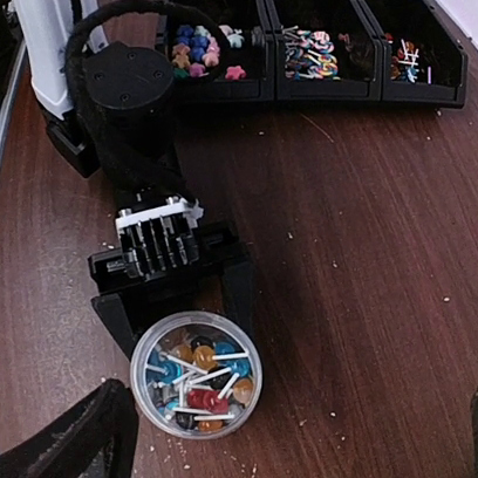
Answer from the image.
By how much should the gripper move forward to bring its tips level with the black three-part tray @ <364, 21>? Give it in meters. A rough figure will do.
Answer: 0.41 meters
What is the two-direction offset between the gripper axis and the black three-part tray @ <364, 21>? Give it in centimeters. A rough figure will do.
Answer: right: 8 centimeters / up: 10 centimeters
